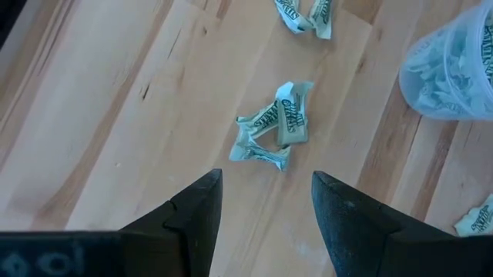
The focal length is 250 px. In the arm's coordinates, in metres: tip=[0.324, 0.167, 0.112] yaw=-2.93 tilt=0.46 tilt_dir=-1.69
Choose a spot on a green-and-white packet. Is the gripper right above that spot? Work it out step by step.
Green-and-white packet: pixel (291, 93)
Going straight down, the gripper lands at: (240, 173)
Gap right in the image ≈ 0.037 m
Gap up in the image ≈ 0.065 m
Image right, in the arm's axes = (cos(yaw), sin(yaw)) = (cos(-2.93), sin(-2.93)) = (-0.978, -0.210)
Image up, in the arm's axes = (-sin(yaw), cos(yaw)) = (0.210, -0.978)
Move = gap right · image right + gap up · image up = 0.037 · (-0.978, -0.210) + 0.065 · (0.210, -0.978) = (-0.023, -0.071) m
Goal = tip + move = (0.324, 0.167) + (-0.023, -0.071) = (0.301, 0.096) m
Length of the move = √((-0.023)² + (-0.071)²) = 0.075 m
Lined up (within 0.02 m)? 0.075 ≥ 0.02, so no
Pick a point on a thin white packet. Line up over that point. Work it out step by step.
Thin white packet: pixel (474, 225)
Going straight down, the gripper lands at: (240, 173)
Gap right in the image ≈ 0.249 m
Gap up in the image ≈ -0.059 m
Image right, in the arm's axes = (cos(yaw), sin(yaw)) = (cos(-2.93), sin(-2.93)) = (-0.978, -0.210)
Image up, in the arm's axes = (-sin(yaw), cos(yaw)) = (0.210, -0.978)
Move = gap right · image right + gap up · image up = 0.249 · (-0.978, -0.210) + (-0.059) · (0.210, -0.978) = (-0.256, 0.005) m
Goal = tip + move = (0.324, 0.167) + (-0.256, 0.005) = (0.068, 0.172) m
Length of the move = √((-0.256)² + 0.005²) = 0.256 m
Lined up before moving (within 0.02 m)? 0.256 ≥ 0.02, so no
